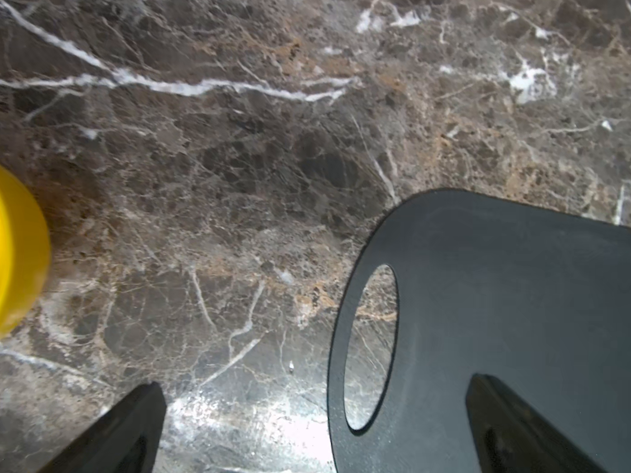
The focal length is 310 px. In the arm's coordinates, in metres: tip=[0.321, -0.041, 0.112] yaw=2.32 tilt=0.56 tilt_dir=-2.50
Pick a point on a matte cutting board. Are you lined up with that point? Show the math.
Matte cutting board: pixel (595, 312)
Where the gripper would land: (296, 321)
Error right in the picture ≈ 0.202 m
Error up in the picture ≈ 0.004 m
Picture right, in the arm's axes = (cos(yaw), sin(yaw)) = (cos(2.32), sin(2.32)) = (-0.681, 0.732)
Picture up, in the arm's axes = (-sin(yaw), cos(yaw)) = (-0.732, -0.681)
Move = error right * picture right + error up * picture up = 0.202 * (-0.681, 0.732) + 0.004 * (-0.732, -0.681) = (-0.140, 0.145) m
Target = tip + move = (0.321, -0.041) + (-0.140, 0.145) = (0.181, 0.104) m
Length of the move = sqrt((-0.140)^2 + 0.145^2) = 0.202 m
Lined up (within 0.02 m)? 0.202 >= 0.02, so no
